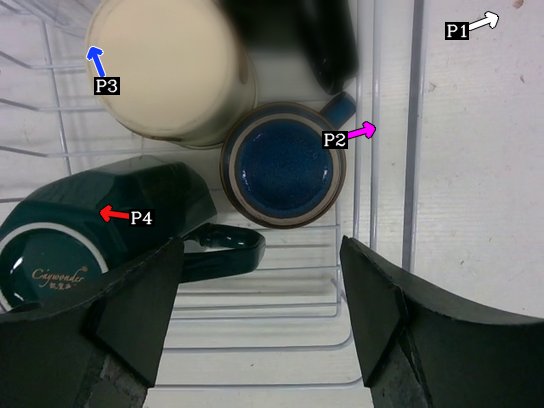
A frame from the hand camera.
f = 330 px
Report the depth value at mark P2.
238 mm.

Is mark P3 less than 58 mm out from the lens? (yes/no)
No.

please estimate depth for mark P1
216 mm.

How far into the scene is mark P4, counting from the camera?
128 mm.

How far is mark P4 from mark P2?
184 mm.

